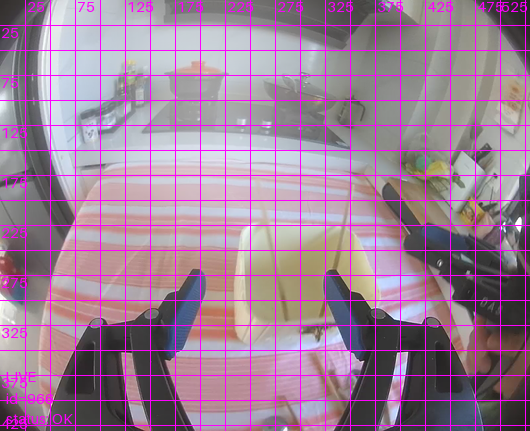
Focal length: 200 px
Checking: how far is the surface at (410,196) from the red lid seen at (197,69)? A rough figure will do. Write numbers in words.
Eight hundred twenty-three millimetres.
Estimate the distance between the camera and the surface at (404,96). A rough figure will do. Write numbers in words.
Six hundred nineteen millimetres.
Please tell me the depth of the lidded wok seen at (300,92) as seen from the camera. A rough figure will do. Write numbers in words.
Six hundred two millimetres.
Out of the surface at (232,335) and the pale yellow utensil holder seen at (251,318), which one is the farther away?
The surface at (232,335).
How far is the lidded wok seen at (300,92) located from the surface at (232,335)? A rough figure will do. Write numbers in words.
Seven hundred fourteen millimetres.
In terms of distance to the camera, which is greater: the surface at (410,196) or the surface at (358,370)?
The surface at (410,196).
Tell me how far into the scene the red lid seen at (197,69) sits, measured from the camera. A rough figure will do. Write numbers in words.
Five hundred forty-nine millimetres.
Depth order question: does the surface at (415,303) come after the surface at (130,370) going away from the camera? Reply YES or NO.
YES.
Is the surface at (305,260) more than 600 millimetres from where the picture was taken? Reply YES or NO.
NO.
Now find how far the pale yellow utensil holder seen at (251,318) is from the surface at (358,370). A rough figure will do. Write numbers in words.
Two hundred twenty-five millimetres.
